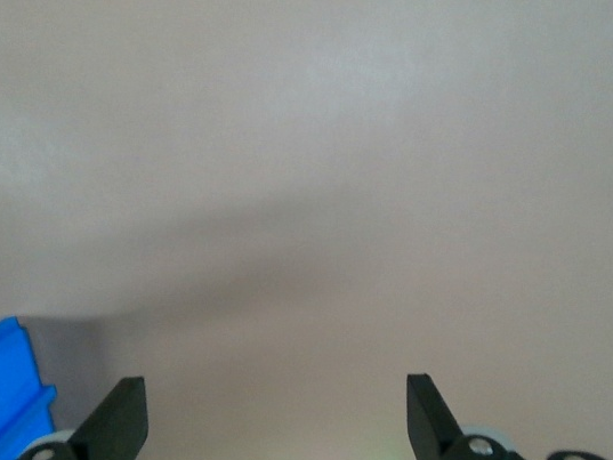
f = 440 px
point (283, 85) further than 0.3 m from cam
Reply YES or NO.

YES

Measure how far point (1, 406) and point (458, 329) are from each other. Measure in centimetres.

about 63.0 cm

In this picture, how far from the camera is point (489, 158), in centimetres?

about 60.2 cm

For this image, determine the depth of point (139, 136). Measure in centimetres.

about 59.4 cm

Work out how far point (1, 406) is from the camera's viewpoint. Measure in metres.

about 0.568 m

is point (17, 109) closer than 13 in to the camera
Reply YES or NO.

NO

